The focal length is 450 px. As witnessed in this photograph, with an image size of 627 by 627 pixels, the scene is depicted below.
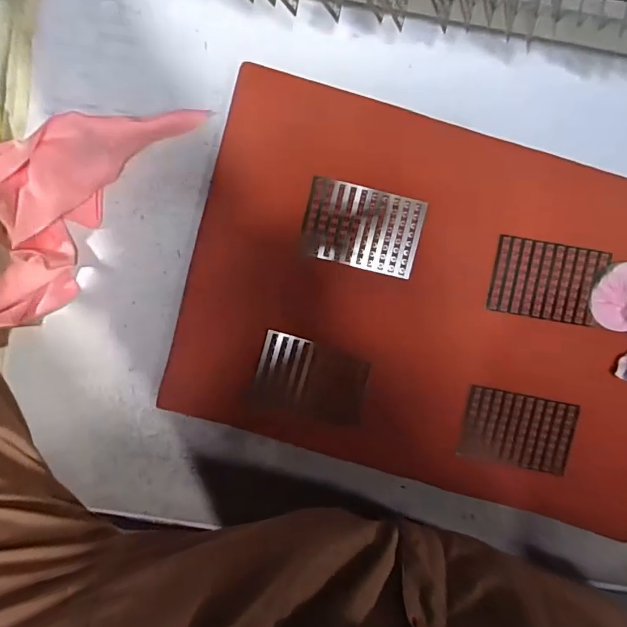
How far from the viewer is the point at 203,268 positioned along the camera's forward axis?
1.103 ft

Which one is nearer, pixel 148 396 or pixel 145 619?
pixel 145 619

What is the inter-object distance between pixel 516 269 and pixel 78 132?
1.099ft

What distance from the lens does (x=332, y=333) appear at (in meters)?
0.351

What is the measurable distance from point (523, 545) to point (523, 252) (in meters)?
0.237

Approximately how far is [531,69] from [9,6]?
376 millimetres

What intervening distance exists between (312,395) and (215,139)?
206mm

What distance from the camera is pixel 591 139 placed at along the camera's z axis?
337 millimetres

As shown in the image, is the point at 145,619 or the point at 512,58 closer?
the point at 145,619

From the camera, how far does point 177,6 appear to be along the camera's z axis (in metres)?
0.324

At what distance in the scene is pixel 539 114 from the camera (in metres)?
0.334

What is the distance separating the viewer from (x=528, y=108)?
0.332 metres

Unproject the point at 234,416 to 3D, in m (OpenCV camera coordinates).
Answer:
(-0.062, 0.080, 0.352)

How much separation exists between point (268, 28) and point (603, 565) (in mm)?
490

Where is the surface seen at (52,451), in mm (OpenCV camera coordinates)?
(-201, 107, 348)

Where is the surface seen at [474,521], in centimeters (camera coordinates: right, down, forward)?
(12.8, 16.7, 35.9)

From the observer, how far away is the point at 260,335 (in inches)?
13.75

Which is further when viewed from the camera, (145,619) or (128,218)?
(128,218)

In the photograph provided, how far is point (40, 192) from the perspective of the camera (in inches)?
12.39

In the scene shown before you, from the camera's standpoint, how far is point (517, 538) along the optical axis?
360mm

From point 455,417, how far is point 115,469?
266 mm
